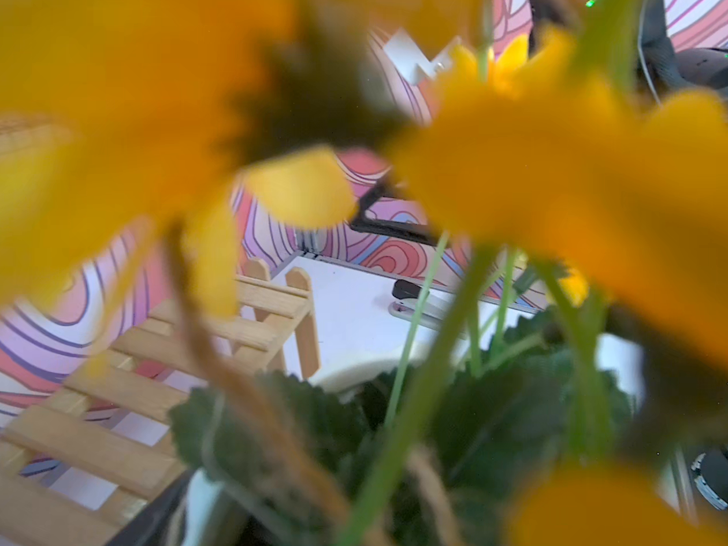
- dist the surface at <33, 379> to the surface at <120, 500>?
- 42.4cm
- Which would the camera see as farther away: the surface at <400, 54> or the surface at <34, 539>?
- The surface at <34, 539>.
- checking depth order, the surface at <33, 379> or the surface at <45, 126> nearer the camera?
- The closer one is the surface at <45, 126>.
